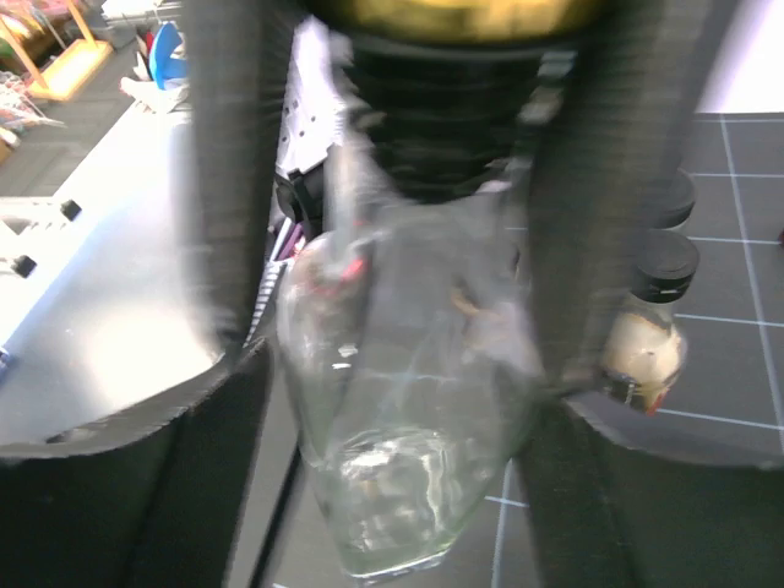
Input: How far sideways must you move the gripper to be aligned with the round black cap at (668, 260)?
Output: 5.2 in to the right
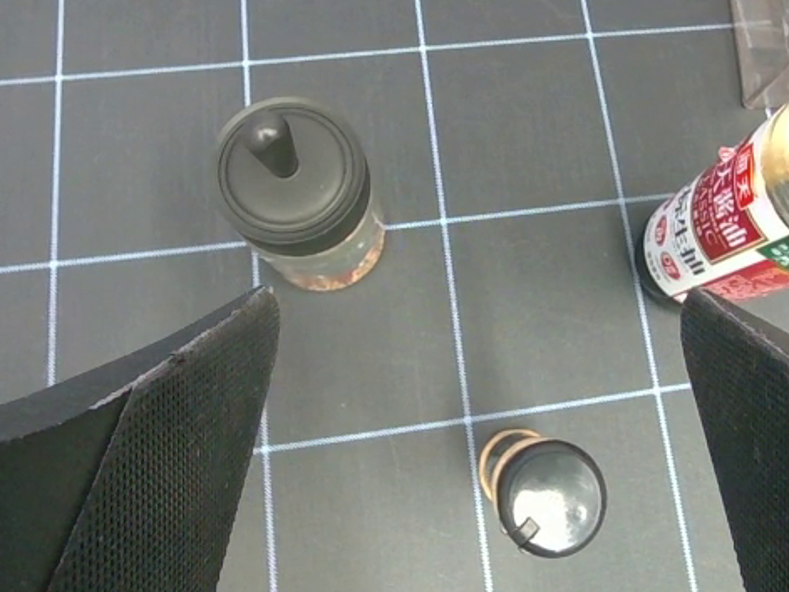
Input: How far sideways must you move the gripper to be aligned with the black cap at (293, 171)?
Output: 2.8 in to the left
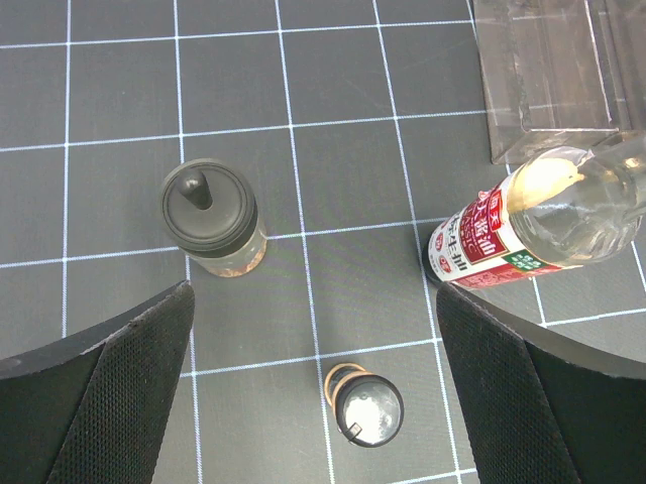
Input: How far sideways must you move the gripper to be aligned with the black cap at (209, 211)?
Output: 2.6 in to the left
